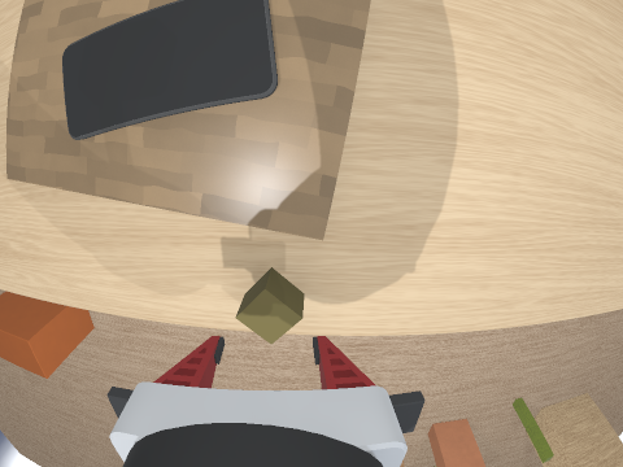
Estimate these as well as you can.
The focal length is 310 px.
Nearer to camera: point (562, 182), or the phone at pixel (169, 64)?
The phone at pixel (169, 64)
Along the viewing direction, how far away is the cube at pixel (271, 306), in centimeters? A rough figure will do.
Around 17 centimeters
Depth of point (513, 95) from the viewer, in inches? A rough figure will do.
Around 6 inches
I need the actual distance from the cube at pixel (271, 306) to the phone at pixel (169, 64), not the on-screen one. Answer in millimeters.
Around 150 millimeters
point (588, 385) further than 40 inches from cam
Yes
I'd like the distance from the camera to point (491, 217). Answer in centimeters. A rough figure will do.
Around 18 centimeters
